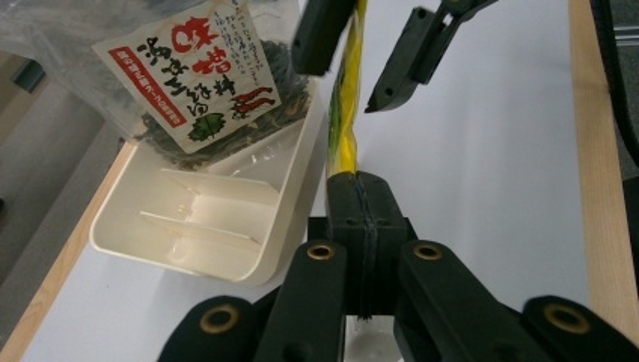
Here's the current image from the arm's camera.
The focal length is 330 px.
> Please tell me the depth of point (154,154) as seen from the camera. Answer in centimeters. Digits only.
32.0
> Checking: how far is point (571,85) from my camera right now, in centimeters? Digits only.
31.3
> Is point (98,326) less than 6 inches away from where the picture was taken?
Nope
